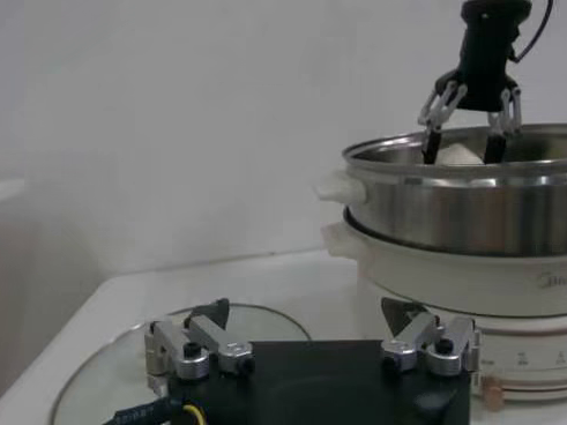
Find the depth of the point at <286, 337>. Measure in m.
0.462
Point to the cover, then give the depth in m.
<122, 359>, 0.459 meters
